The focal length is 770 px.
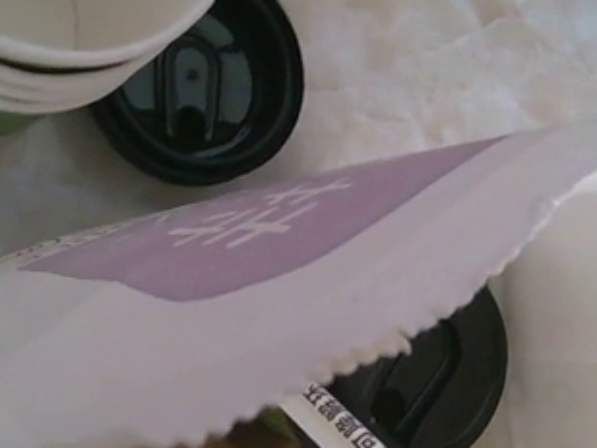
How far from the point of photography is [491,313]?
356 millimetres

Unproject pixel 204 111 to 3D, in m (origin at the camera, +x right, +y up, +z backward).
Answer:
(-0.039, 0.046, -0.328)

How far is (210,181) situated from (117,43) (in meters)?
0.094

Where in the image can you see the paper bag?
(278,243)

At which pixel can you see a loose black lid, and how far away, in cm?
(208, 86), 33.4 cm

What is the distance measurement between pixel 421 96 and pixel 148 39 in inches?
10.25

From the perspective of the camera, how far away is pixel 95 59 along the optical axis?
0.573 feet

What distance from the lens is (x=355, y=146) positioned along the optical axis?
0.392 metres

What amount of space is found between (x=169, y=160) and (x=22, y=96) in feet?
0.369

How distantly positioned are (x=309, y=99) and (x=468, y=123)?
10.2 centimetres

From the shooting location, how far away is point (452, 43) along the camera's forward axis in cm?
43.1

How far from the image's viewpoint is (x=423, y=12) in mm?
422

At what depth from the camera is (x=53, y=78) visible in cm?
18.4

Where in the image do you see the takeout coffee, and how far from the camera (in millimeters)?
(439,377), 341 millimeters

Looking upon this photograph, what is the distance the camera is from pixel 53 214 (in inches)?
12.40

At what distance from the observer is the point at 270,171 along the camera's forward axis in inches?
14.45

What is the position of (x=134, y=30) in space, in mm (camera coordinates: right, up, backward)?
(-46, 53, -221)
